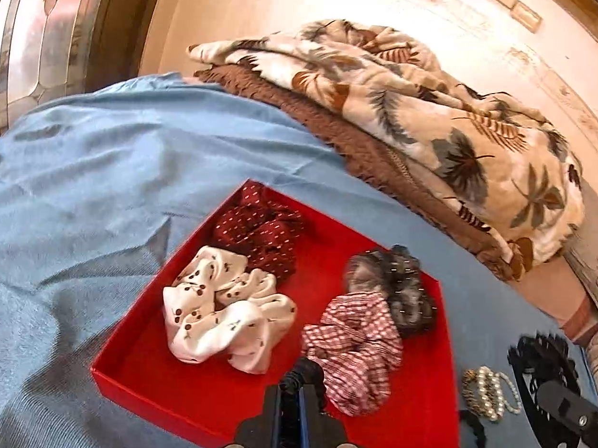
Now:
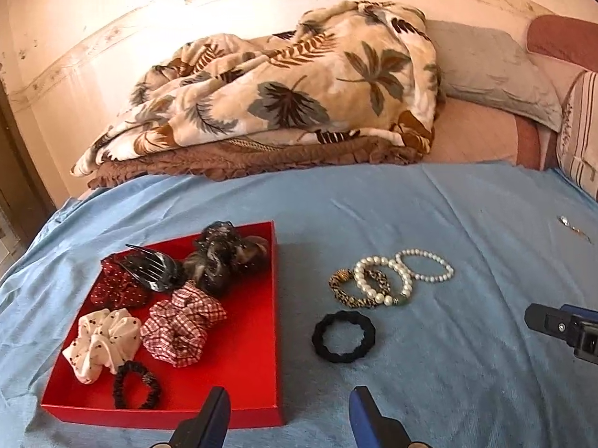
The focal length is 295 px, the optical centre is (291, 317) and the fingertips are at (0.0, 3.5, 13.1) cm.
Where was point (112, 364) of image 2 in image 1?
[254, 358]
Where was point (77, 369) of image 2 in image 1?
[187, 336]
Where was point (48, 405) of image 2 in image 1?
[101, 375]
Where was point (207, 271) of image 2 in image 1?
[397, 306]
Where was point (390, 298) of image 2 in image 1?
[495, 415]
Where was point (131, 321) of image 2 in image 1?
[289, 306]
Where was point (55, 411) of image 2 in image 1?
[110, 391]
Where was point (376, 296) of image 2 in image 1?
[489, 410]
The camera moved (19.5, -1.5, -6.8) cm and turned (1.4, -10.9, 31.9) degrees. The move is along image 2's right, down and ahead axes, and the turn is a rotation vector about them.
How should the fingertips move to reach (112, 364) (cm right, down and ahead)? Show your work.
Same point in image 1: (254, 358)
Lens distortion: too large to triangulate
Depth by eye ≈ 23.6 cm
Right of the camera ≈ -16.7 cm
Down from the camera ≈ 4.4 cm
Offset = (right, down, depth) - fingertips = (-16.7, 4.4, 23.6) - (0.0, 3.5, 13.1) = (-16.7, 0.9, 10.5) cm
Is that point where the fingertips would close? no
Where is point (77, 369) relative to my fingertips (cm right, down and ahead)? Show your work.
Same point in image 1: (187, 336)
Lens distortion: too large to triangulate
Depth by eye ≈ 22.6 cm
Right of the camera ≈ -20.7 cm
Down from the camera ≈ 5.0 cm
Offset = (right, down, depth) - fingertips = (-20.7, 5.0, 22.6) - (0.0, 3.5, 13.1) = (-20.7, 1.5, 9.5) cm
Is that point where the fingertips would close? no
